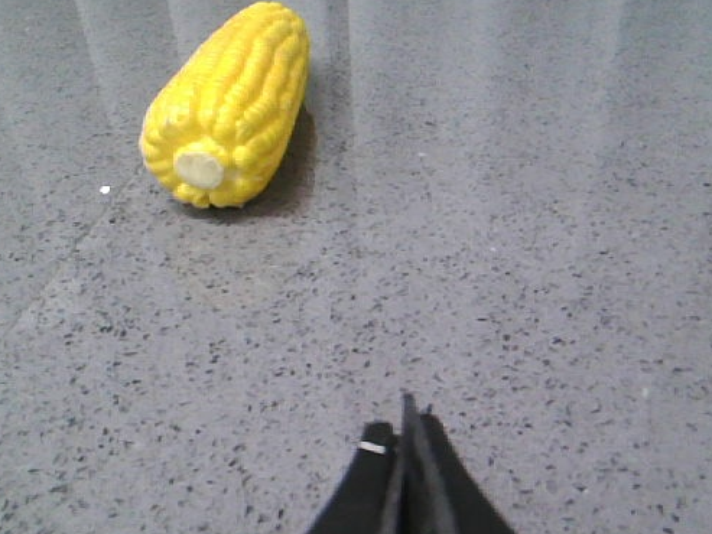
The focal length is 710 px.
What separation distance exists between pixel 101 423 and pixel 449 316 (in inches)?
4.06

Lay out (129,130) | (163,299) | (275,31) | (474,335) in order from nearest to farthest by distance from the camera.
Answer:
(474,335), (163,299), (275,31), (129,130)

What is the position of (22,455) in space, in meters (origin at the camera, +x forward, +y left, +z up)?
(0.181, 0.082, -0.047)

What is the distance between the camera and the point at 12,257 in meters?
0.256

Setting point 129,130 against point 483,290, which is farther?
point 129,130

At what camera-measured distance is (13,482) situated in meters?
0.174

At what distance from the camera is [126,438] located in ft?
0.605

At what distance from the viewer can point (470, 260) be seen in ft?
0.805

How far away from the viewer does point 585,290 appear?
22.8cm

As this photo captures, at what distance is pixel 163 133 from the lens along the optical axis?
25.4cm

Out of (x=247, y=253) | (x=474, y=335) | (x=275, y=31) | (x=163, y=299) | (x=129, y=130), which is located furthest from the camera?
(x=129, y=130)

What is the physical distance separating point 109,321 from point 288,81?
130mm

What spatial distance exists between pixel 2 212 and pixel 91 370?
4.31 inches

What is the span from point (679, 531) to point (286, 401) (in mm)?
100

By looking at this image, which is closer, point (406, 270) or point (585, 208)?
point (406, 270)

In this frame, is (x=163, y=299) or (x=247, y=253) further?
(x=247, y=253)

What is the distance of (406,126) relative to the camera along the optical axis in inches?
13.47

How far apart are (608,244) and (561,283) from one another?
0.032 metres

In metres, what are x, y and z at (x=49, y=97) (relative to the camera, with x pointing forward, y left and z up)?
(0.384, 0.159, 0.088)

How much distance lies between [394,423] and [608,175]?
16.5cm

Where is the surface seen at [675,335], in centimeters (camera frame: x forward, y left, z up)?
(20.9, -9.5, -2.0)

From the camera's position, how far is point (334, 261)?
0.812 ft

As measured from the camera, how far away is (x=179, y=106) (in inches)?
10.02
